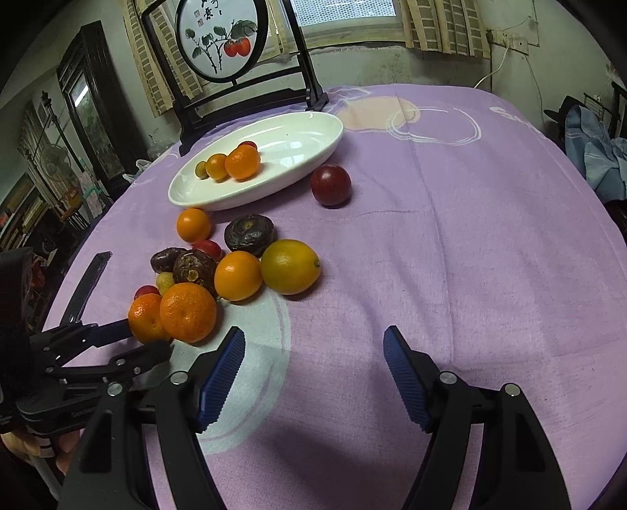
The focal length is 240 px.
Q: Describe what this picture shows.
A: A black gripper with blue pads reaches over a table with a purple cloth, where assorted fruit sits on and beside a white plate, with a framed fruit picture on a dark stand behind it.
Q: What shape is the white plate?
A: The white plate is a long oval.
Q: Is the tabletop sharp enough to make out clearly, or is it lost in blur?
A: The tabletop is clear enough to make out, with only slight softness.
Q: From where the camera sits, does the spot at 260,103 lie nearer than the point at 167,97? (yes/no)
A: yes
